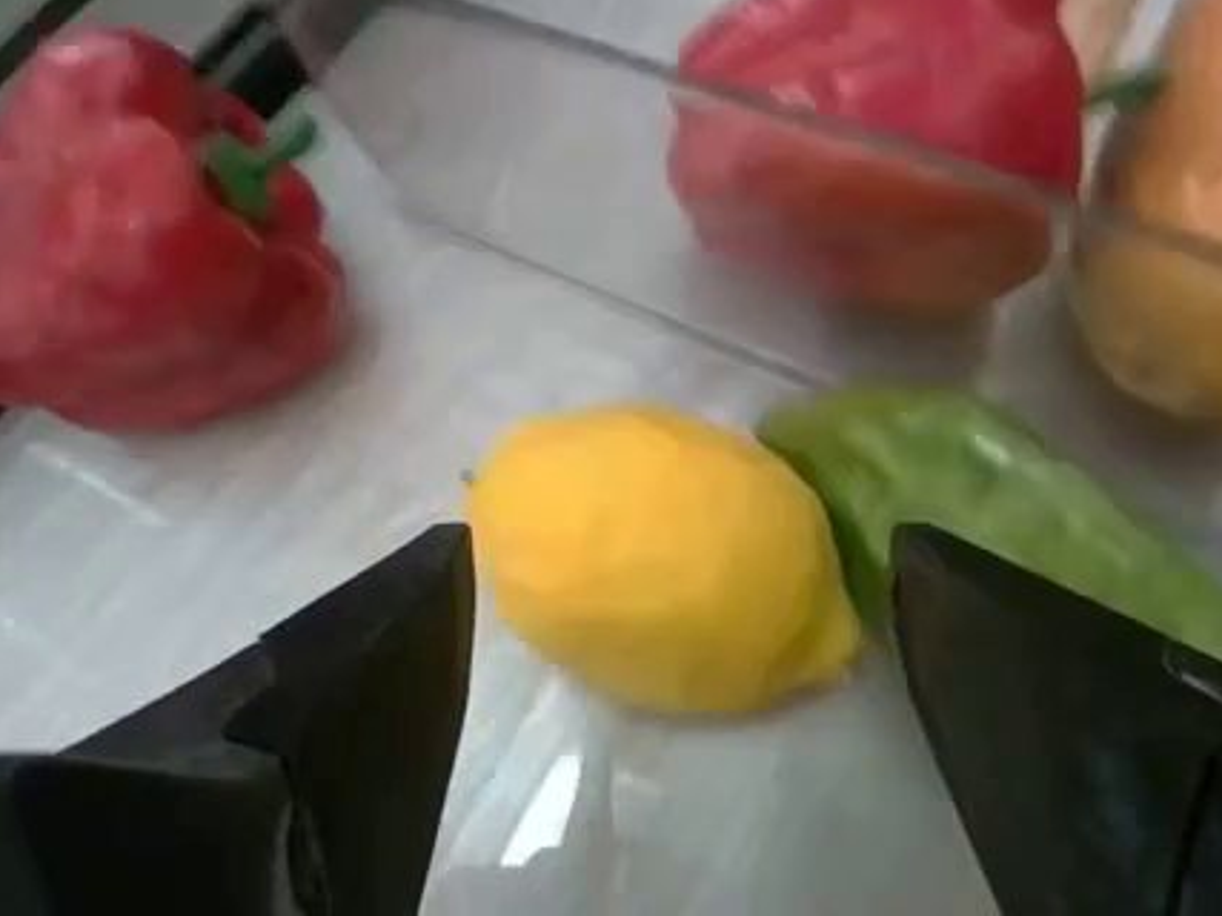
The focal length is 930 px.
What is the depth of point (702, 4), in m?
0.252
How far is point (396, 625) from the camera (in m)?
0.077
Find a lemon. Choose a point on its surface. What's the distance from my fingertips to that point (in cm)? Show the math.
Where the fingertips would meet: pixel (682, 572), depth ≈ 11.0 cm
Lemon: pixel (653, 545), depth ≈ 14.5 cm
Ahead = object depth − fingertip depth = 14.5 − 11.0 = 3.5 cm
Right of the fingertips ≈ -0.1 cm
Down from the fingertips ≈ 0.2 cm
Distance = √(ahead² + right² + down²) = √(3.5² + (-0.1)² + 0.2²) = 3.5 cm
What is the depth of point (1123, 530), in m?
0.137
